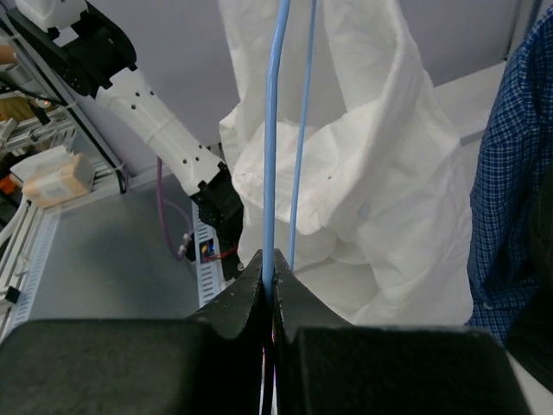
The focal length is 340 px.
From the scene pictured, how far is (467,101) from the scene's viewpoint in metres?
0.720

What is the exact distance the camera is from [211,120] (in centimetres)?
80.6

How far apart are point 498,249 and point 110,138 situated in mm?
777

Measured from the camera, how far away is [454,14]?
74.7 centimetres

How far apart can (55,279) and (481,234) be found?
749 mm

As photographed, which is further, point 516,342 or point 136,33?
point 136,33

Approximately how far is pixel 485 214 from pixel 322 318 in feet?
1.094

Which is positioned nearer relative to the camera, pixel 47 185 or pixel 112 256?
pixel 112 256

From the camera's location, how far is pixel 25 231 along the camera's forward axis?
80.9cm

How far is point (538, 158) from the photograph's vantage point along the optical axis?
0.301 meters

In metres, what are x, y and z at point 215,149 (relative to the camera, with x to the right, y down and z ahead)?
(-0.151, -0.152, 0.840)

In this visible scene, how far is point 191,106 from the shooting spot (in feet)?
2.529

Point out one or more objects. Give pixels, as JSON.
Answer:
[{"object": "light-blue hanger", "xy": [272, 130]}]

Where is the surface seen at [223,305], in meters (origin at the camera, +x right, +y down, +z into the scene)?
(-0.014, 0.024, 0.087)

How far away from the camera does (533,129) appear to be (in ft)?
0.936

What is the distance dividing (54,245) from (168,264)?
321 mm

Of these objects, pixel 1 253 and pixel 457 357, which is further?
pixel 1 253

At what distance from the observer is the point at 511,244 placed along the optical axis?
388 mm
